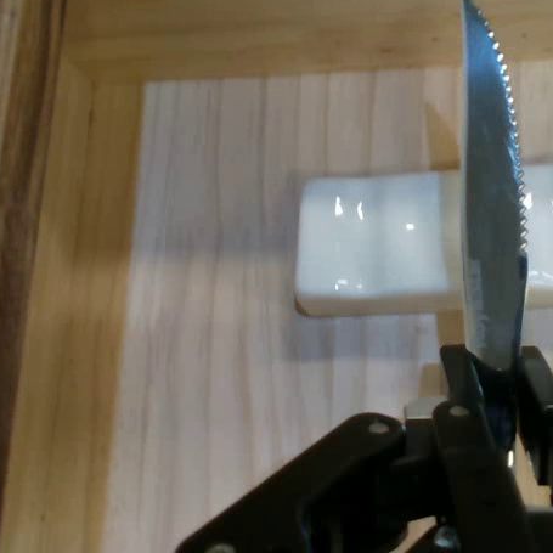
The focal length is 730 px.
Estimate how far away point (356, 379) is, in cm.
23.7
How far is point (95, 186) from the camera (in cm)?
26.8
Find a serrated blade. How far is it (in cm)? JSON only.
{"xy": [494, 218], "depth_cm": 16.3}
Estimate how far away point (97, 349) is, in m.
0.253
